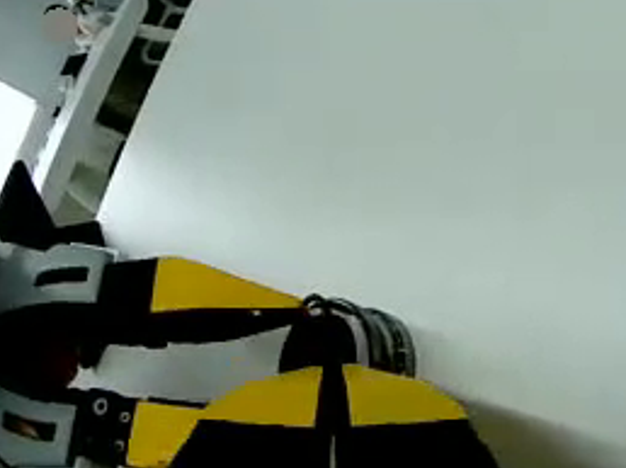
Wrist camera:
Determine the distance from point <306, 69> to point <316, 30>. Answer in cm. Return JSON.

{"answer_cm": 2.9}

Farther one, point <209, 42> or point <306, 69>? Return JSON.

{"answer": "point <209, 42>"}

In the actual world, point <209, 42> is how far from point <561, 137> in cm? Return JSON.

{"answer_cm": 40.7}

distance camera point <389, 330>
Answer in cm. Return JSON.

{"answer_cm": 14.2}

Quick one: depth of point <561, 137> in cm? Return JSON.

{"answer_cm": 12.8}

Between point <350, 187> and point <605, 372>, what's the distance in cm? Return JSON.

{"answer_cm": 12.4}

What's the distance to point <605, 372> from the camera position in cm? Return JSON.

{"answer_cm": 9.9}

